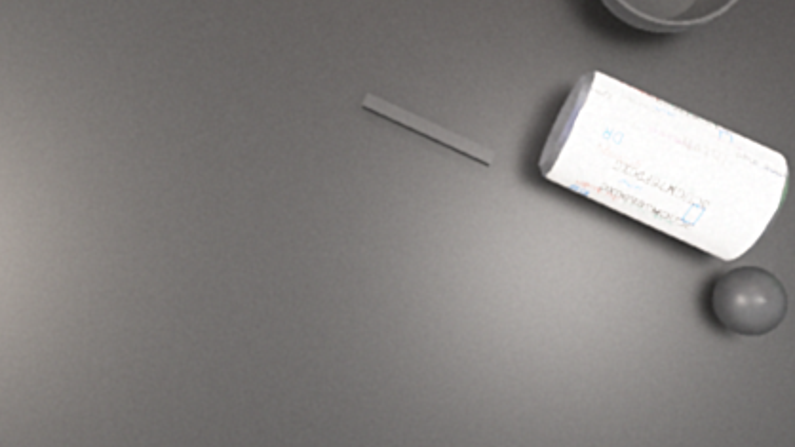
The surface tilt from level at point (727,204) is 22 degrees.
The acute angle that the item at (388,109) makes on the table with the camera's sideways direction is 25 degrees.
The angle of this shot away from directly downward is 5 degrees.
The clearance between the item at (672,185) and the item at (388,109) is 1.0 inches.
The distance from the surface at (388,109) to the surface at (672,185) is 6.6 inches.
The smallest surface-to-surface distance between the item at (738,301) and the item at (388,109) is 5.8 inches.
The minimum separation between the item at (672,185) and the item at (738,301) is 0.3 inches.
